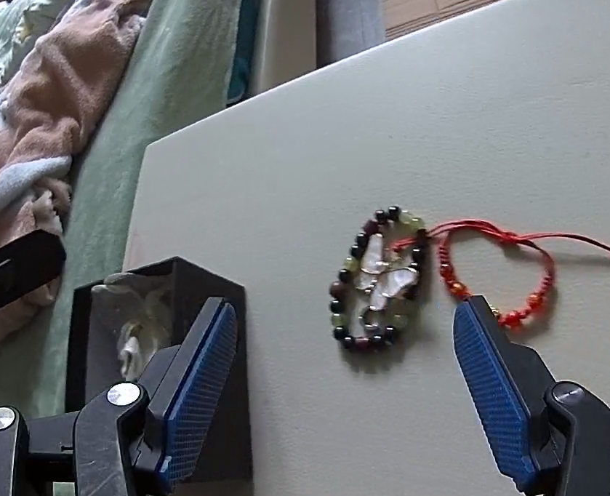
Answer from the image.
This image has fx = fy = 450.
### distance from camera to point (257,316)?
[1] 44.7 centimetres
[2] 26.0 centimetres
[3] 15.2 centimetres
2

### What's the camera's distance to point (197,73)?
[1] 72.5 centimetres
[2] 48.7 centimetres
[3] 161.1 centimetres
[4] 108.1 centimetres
2

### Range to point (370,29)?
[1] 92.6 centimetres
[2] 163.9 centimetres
1

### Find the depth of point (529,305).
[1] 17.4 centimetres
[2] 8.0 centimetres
1

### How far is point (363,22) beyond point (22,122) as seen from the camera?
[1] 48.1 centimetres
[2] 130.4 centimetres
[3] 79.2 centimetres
1

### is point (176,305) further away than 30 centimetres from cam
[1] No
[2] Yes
1

